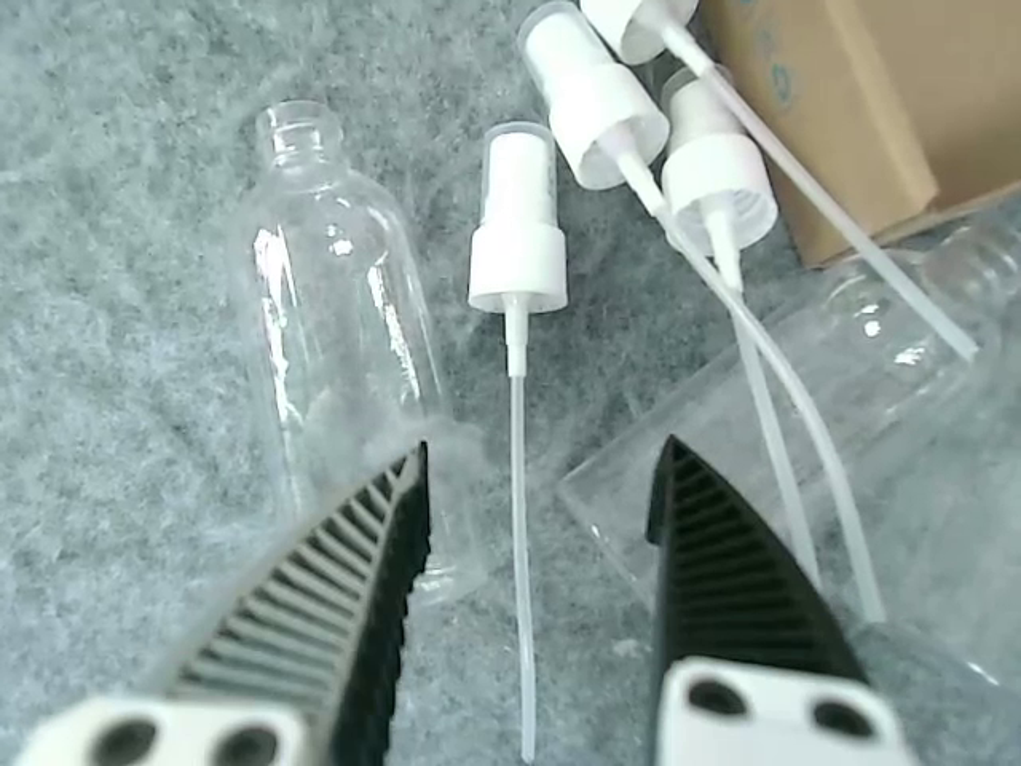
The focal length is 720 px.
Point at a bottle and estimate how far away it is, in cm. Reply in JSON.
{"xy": [331, 304], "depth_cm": 17.2}
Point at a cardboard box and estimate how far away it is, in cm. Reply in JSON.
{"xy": [890, 94], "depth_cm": 12.4}
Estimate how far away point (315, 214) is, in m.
0.173
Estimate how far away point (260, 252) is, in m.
0.173
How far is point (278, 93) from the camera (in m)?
0.176
